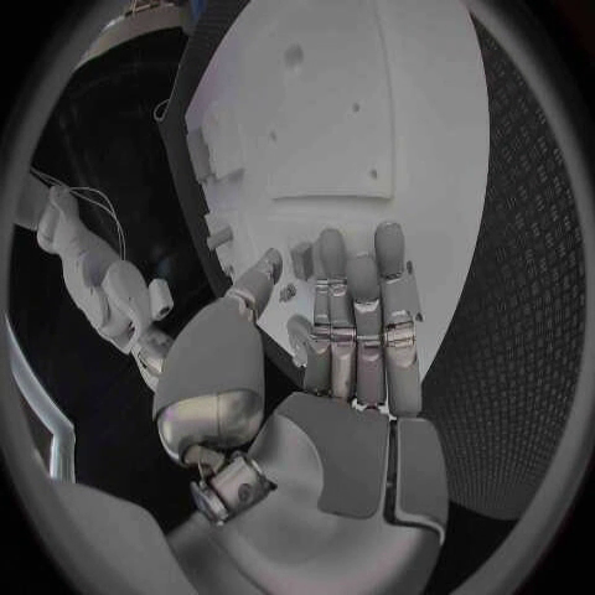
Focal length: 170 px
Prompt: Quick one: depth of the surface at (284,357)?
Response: Around 363 mm

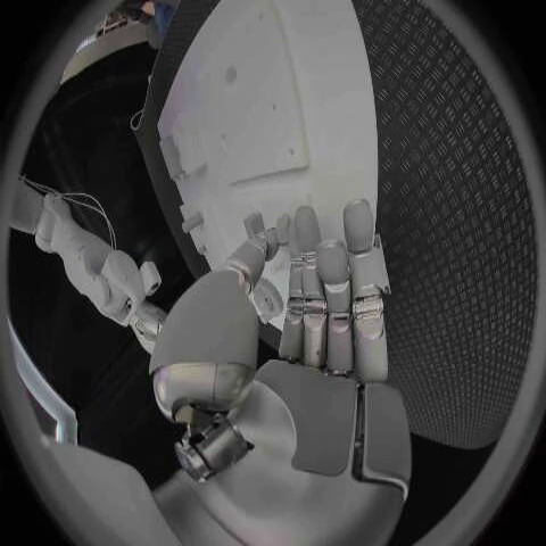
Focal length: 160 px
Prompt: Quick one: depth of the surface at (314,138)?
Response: Around 93 mm

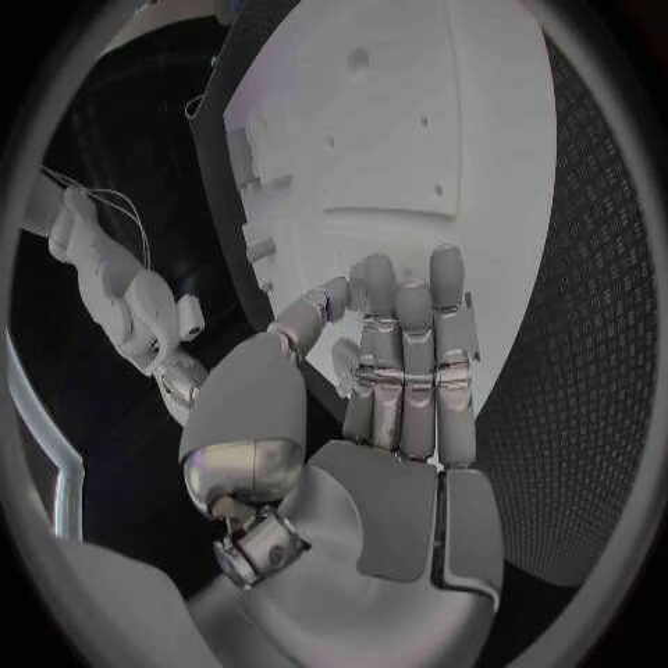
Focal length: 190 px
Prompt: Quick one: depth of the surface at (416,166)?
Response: Around 83 mm

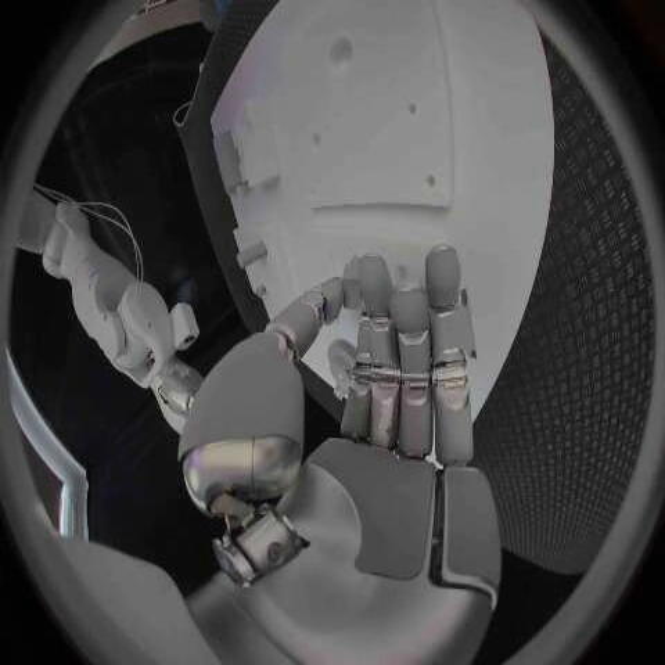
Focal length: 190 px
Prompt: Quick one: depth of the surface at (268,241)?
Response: Around 209 mm

